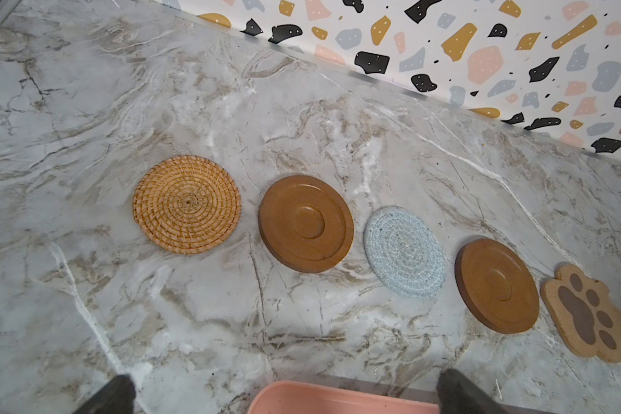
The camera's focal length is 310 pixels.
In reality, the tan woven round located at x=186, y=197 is 0.104 m wide.
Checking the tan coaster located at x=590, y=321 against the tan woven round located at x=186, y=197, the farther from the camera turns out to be the tan coaster.
